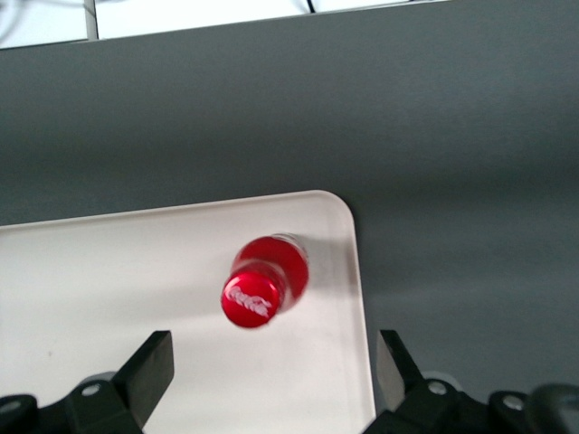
Quick one: depth of the pale tray @ (108, 289)?
1) 34 cm
2) 51 cm
1)
Give an estimate of the distance between pixel (514, 395) and the pale tray @ (108, 289).
1) 35 cm
2) 21 cm
1)
Depth reading at pixel (137, 23)?
1) 21 cm
2) 35 cm
3) 59 cm
2)
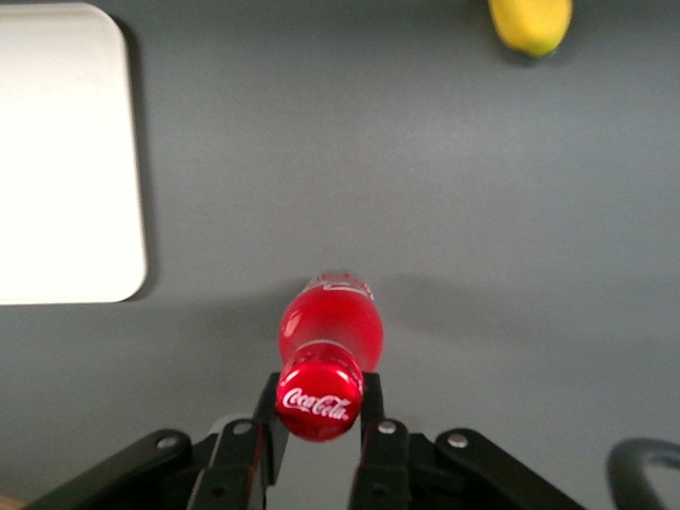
Quick one: depth of the bottle @ (328, 328)?
1) 4 cm
2) 16 cm
3) 6 cm
4) 10 cm
2)
Give an estimate of the distance between pixel (28, 473) and the bottle @ (328, 328).
1) 46 cm
2) 101 cm
1)
Depth reading at pixel (201, 362)?
1) 22 cm
2) 41 cm
2)
